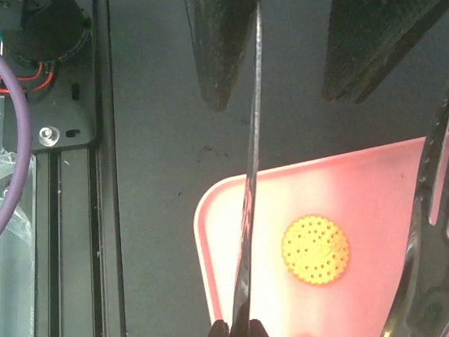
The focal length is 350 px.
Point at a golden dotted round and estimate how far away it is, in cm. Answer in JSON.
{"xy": [313, 242], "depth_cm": 24.9}
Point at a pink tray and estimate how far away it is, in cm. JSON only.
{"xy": [351, 186], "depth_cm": 27.2}
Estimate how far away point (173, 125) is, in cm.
28.1
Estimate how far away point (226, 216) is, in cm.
26.0
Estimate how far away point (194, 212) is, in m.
0.26
